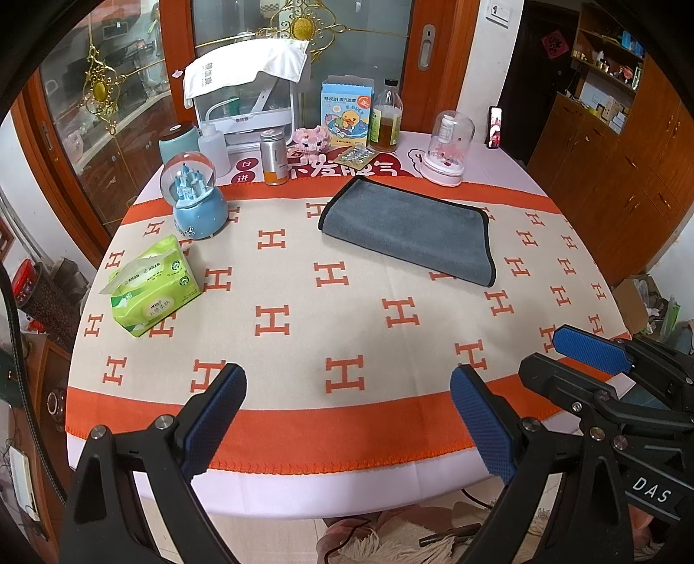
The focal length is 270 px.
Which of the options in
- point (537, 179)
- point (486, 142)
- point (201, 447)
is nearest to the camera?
point (201, 447)

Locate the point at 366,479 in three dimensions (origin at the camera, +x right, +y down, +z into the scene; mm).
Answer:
(23, 207, 246)

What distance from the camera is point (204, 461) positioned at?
0.068m

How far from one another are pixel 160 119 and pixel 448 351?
2256 mm

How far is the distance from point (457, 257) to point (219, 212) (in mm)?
408

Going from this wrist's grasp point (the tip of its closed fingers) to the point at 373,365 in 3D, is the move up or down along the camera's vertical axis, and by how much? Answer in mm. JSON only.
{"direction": "down", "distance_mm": 54}

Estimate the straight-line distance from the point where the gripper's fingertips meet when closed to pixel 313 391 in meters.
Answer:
0.192

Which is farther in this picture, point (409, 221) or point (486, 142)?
point (486, 142)

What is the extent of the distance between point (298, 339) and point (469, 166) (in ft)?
2.136

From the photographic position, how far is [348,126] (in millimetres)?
581

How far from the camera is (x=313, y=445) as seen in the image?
0.265 metres

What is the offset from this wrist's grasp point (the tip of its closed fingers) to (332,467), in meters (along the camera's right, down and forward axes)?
(-0.015, 0.159, 0.121)

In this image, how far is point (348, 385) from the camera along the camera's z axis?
1.006 ft

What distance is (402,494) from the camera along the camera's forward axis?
236mm

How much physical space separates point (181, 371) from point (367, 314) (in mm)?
266

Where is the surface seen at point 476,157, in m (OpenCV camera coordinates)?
(0.408, -0.423, 0.678)

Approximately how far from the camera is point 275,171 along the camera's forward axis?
48.7 cm

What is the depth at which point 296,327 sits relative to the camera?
344 mm

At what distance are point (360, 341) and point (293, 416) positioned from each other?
0.414ft

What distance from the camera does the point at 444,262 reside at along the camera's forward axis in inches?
15.54

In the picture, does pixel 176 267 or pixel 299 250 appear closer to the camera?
pixel 176 267

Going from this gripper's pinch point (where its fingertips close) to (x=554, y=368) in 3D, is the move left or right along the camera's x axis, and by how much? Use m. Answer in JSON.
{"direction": "right", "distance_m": 0.098}

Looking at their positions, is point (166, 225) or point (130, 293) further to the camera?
point (166, 225)

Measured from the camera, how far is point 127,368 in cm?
28.5

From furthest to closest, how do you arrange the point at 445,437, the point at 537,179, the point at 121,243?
the point at 537,179
the point at 121,243
the point at 445,437

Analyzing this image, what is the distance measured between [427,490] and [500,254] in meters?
0.419

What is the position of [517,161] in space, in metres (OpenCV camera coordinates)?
(1.907, -1.461, 2.237)
